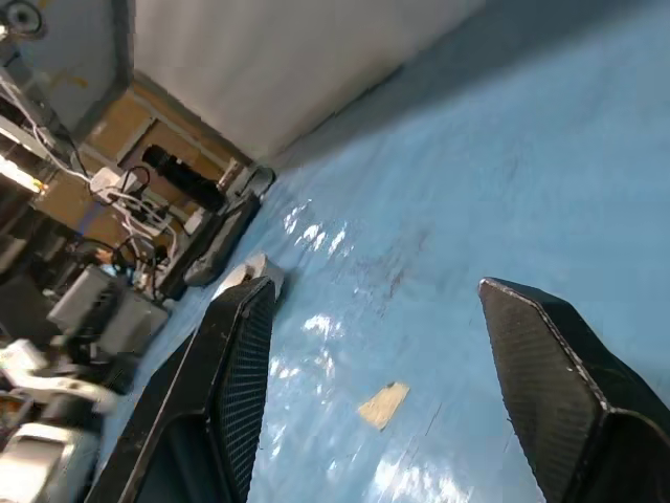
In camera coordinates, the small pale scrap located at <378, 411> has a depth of 20 centimeters.
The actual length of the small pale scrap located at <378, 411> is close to 2 centimeters.
